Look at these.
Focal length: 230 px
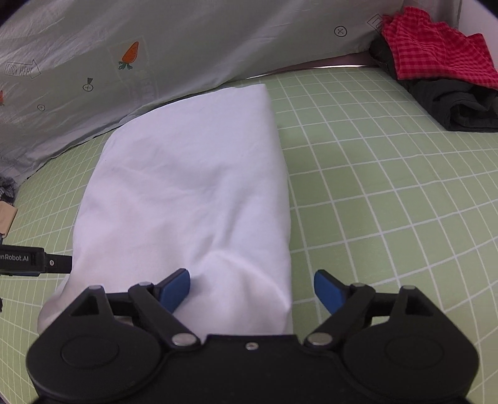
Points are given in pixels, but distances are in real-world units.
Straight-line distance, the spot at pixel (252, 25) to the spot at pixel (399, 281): 17.6 inches.
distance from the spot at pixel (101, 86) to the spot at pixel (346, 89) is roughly 20.1 inches
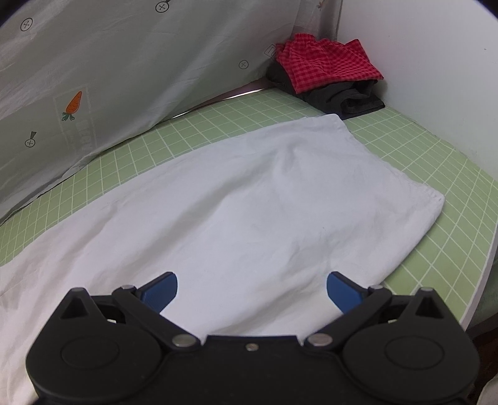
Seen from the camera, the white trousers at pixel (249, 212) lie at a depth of 10.9 inches.
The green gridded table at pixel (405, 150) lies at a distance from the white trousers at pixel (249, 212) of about 14.4 inches.
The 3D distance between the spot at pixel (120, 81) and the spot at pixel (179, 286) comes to 16.8 inches.
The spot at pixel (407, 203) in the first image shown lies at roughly 8.1 inches from the camera.
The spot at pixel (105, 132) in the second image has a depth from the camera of 16.6 inches.
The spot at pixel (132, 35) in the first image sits 11.4 inches from the camera.
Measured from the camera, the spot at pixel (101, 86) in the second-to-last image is 14.6 inches away.
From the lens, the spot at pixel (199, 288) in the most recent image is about 8.7 inches away.
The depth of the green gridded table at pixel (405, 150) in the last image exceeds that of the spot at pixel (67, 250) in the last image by 5.5 inches.
